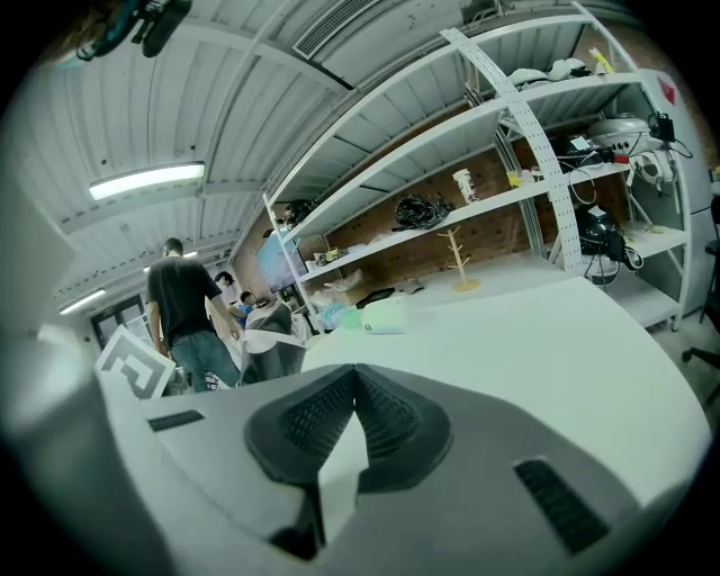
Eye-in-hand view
Operator: Under 1 m from the camera, the point at (x=273, y=278)?
A. No
B. Yes
Robot: A. No
Operator: How far does the point at (x=273, y=261) lie from the point of view of this shot?
A. 1.26 m
B. 2.20 m
C. 0.73 m
Robot: B. 2.20 m
Operator: Compute the depth of the point at (x=291, y=143) in camera coordinates.
A. 1.00 m
B. 1.91 m
Robot: B. 1.91 m
Operator: What's the depth to the point at (x=227, y=268)?
A. 4.63 m
B. 2.47 m
Robot: A. 4.63 m
Operator: How far is it from the point at (x=227, y=268) over to the point at (x=284, y=230)?
A. 0.66 m
B. 1.25 m
C. 4.48 m
D. 2.37 m
Robot: C. 4.48 m
